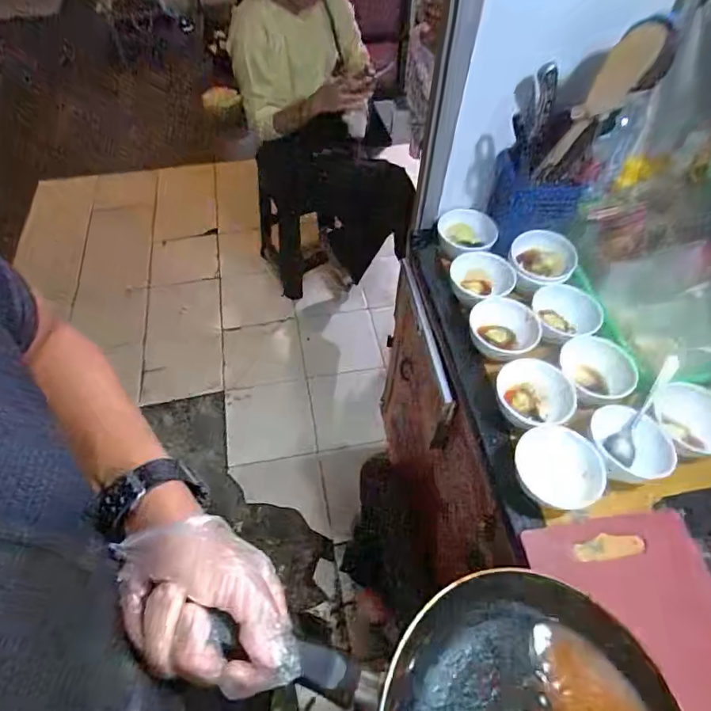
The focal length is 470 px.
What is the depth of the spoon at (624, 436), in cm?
55.4
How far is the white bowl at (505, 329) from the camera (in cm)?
65.2
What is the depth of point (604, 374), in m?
0.59
